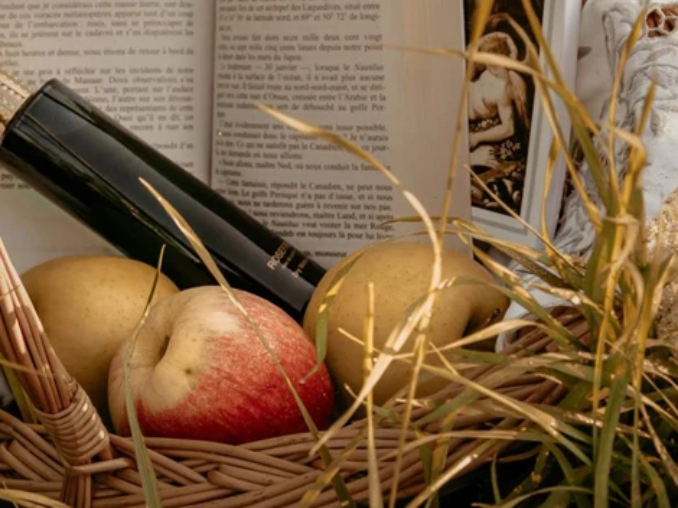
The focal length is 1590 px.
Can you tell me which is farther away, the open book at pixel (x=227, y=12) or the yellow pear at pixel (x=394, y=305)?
the open book

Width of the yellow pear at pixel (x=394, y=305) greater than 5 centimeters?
yep

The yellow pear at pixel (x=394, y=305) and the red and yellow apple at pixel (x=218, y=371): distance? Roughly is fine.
7 centimeters

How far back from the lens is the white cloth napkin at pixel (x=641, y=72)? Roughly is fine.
59 centimeters

